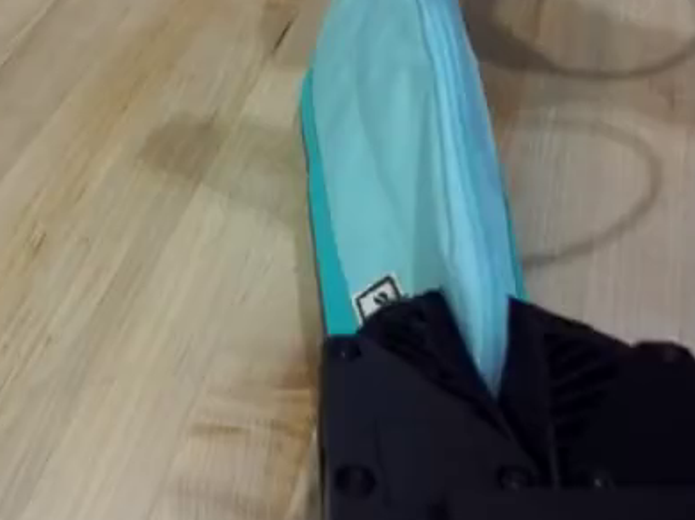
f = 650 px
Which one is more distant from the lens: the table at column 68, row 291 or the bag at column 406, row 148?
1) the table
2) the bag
1)
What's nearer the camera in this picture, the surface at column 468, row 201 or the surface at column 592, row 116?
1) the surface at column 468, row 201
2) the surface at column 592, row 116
1)
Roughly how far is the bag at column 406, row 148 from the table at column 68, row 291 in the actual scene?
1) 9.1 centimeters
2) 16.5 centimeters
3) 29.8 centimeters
2)
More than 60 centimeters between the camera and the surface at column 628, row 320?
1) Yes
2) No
2)
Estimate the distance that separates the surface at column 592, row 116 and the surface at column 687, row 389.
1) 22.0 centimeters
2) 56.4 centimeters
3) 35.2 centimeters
1)
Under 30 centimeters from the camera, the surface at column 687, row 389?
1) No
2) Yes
2)
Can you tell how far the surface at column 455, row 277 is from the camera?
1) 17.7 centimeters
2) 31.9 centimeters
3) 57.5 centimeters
1)
